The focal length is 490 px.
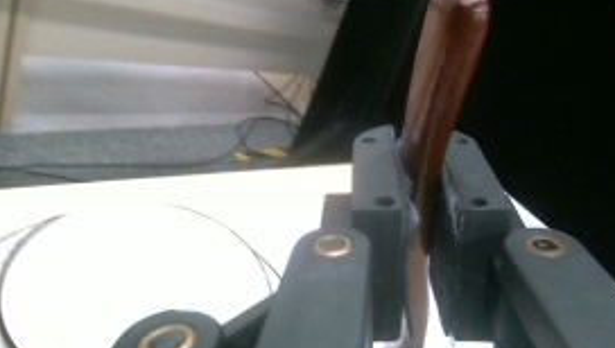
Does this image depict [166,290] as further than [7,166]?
No

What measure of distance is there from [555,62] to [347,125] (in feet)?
2.26

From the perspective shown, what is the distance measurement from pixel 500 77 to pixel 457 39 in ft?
4.91

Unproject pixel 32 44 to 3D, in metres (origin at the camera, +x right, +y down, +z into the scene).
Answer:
(-0.698, -0.336, 1.319)

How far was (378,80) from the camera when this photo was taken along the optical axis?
1586mm

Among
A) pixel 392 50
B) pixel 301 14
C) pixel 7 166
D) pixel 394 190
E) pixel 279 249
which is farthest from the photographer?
pixel 301 14

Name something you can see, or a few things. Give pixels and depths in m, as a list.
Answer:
- bowl [109,283]: 0.238 m
- handle [444,80]: 0.078 m

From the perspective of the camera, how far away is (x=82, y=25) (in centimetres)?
137.0

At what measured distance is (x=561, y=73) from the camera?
1291 mm

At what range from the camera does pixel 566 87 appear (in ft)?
4.21

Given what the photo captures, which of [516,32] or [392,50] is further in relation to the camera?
[392,50]

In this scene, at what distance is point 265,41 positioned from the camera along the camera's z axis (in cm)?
181.9

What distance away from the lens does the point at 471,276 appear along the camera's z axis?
0.08 m

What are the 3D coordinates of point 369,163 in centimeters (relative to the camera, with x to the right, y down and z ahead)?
(1.2, -0.2, 9.3)

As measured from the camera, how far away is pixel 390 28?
147.0 centimetres

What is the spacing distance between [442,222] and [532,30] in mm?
1481

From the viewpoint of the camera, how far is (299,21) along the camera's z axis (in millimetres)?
1856

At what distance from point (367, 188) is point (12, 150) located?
1531 millimetres
